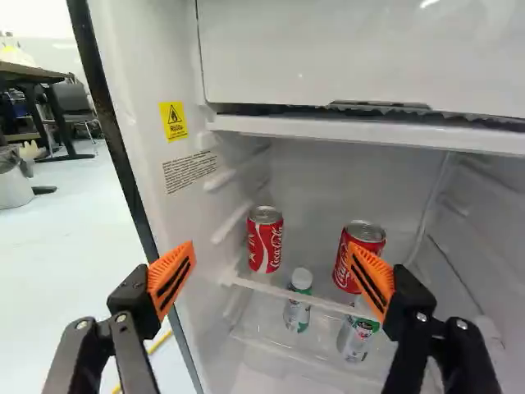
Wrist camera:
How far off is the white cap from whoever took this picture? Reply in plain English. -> Along the camera's viewing axis, the white cap is 37.2 cm out.
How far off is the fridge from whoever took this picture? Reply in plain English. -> Along the camera's viewing axis, the fridge is 16.3 cm out.
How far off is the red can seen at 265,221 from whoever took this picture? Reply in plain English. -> Along the camera's viewing axis, the red can seen at 265,221 is 29.5 cm out.
